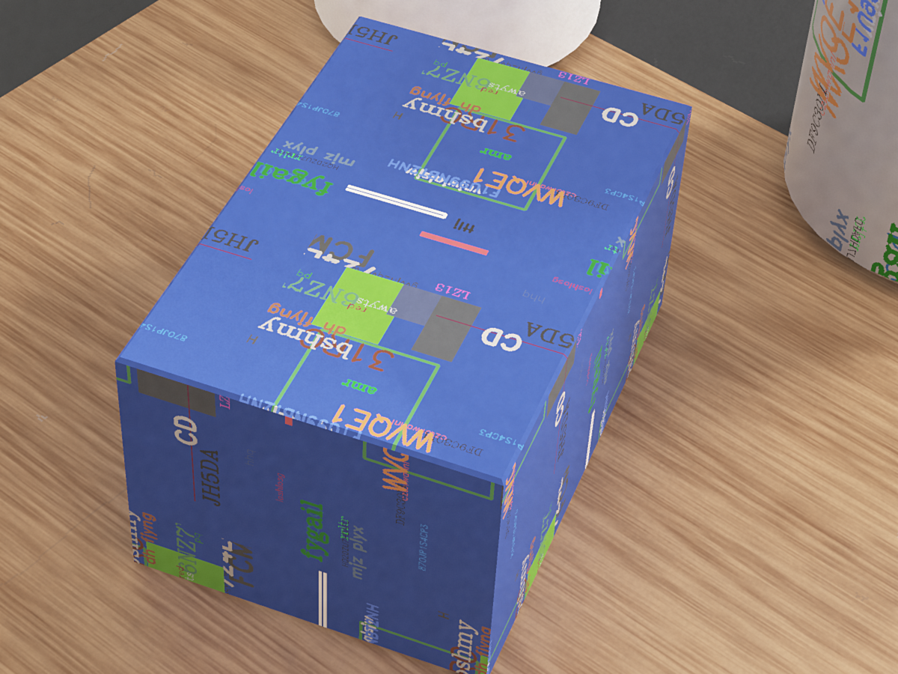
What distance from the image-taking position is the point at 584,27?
1.916 ft

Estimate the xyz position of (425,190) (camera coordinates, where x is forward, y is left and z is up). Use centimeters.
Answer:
(45.3, 0.5, 3.0)

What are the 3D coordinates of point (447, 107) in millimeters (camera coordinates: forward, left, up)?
(473, 0, 50)

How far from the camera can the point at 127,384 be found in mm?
419

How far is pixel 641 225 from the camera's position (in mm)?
460

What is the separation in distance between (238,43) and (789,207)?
155 millimetres

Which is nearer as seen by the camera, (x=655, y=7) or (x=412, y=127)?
(x=412, y=127)

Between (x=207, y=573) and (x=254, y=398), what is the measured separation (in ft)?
0.190

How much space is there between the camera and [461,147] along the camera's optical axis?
464mm

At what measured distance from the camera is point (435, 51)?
48.7 cm

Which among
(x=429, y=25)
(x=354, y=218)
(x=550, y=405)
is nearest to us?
(x=550, y=405)

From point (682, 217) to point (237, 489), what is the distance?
16.4cm

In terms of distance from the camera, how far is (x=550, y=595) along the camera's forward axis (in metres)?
0.458

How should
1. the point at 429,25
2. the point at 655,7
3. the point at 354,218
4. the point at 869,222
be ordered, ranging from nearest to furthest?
the point at 354,218 < the point at 869,222 < the point at 429,25 < the point at 655,7

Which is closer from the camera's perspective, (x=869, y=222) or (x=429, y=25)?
(x=869, y=222)

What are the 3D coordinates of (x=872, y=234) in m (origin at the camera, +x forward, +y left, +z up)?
(0.518, -0.101, 0.024)

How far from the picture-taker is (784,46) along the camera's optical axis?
599 mm

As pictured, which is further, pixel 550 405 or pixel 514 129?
pixel 514 129

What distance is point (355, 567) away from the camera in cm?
43.1

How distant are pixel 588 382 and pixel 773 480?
5.7cm

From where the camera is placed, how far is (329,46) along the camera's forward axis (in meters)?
0.588

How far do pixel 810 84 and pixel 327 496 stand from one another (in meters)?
0.175

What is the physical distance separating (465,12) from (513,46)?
0.018 metres
